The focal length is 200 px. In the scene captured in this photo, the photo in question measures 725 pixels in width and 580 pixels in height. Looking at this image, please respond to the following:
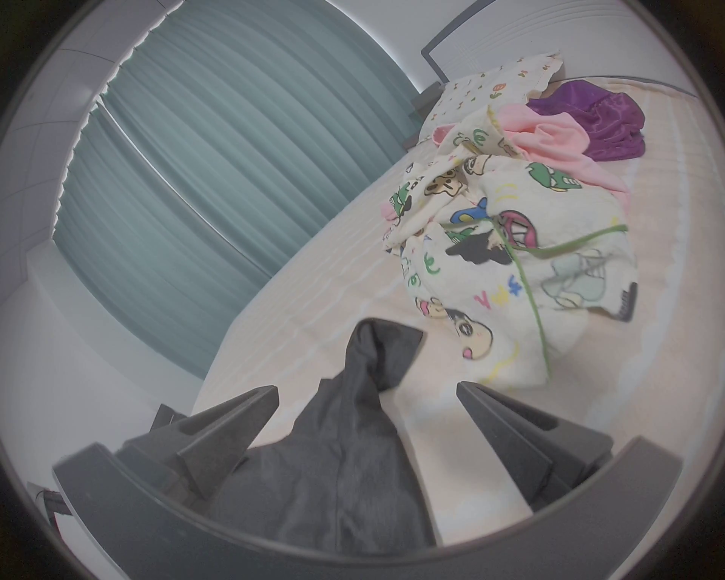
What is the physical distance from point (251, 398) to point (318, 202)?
1.36 meters

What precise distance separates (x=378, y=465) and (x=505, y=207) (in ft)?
0.64

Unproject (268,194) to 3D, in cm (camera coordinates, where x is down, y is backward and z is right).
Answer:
(-63.7, -114.2, -61.7)

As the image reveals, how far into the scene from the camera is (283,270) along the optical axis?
0.96 metres

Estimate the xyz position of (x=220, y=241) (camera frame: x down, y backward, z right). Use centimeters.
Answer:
(-35.7, -120.3, -101.9)

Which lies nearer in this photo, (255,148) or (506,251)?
(506,251)

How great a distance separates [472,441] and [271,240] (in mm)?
1468

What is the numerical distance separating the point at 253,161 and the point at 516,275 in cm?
146.3

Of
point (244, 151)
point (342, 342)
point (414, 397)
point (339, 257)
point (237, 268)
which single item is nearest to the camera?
point (414, 397)

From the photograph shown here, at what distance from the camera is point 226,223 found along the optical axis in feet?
3.79

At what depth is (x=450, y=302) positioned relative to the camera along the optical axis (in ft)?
0.42

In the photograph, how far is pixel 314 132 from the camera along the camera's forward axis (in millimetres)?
1019

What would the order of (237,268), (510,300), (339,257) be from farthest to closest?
(237,268) → (339,257) → (510,300)

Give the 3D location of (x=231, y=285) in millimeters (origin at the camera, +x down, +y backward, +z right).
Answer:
(-40, -1380, -1038)

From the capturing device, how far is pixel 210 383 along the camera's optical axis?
2.007 feet

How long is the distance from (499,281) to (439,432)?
10.5 centimetres

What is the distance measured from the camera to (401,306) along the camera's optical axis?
0.21m

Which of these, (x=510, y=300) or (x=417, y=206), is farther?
(x=417, y=206)

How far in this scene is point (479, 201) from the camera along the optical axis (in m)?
0.14

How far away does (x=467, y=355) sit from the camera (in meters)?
0.12

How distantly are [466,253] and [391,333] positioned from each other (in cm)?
9.6

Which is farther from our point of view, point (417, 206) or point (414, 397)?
point (417, 206)

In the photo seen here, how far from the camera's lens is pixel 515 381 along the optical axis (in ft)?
0.31
